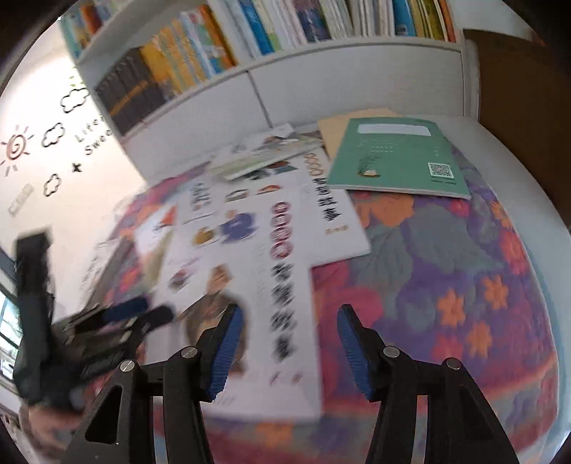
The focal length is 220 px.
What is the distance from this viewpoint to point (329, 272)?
0.183 metres

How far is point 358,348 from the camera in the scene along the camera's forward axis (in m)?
0.080

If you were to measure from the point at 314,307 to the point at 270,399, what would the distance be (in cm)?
7.9

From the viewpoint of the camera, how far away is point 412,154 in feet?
0.757

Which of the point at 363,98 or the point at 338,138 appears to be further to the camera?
the point at 363,98

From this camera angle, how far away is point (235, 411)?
0.423 ft

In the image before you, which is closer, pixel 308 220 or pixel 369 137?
pixel 308 220

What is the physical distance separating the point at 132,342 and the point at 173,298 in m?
0.101

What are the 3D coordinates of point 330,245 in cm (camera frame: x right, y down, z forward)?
(3.7, -0.6, 18.9)

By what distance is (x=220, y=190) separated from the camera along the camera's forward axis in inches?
12.04

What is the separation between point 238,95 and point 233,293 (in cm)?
45.3

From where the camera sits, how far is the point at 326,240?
193 mm

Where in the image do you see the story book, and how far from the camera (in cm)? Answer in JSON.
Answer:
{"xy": [250, 286], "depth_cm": 19.4}

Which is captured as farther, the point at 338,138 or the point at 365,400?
the point at 338,138

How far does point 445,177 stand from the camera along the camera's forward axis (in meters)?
0.192

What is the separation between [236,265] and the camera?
21.1 cm

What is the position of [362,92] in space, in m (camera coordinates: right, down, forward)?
(0.159, -0.341, 0.358)
